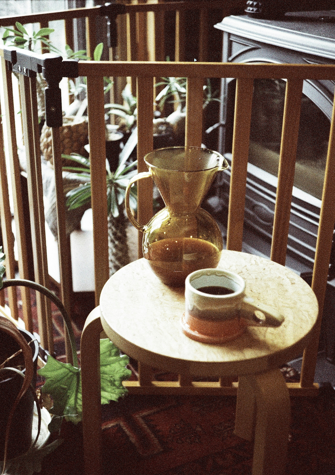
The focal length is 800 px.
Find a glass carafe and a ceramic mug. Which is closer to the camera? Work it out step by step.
Glass carafe: at (181, 213), depth ≈ 124.1 cm
Ceramic mug: at (221, 308), depth ≈ 112.5 cm
Comparison: 112.5 < 124.1
Closer to the camera: ceramic mug
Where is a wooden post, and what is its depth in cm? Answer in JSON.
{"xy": [62, 235], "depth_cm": 149.4}
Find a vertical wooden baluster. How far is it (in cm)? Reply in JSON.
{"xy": [40, 210], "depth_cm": 152.3}
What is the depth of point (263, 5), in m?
1.95
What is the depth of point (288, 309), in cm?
120.2
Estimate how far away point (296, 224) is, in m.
1.95
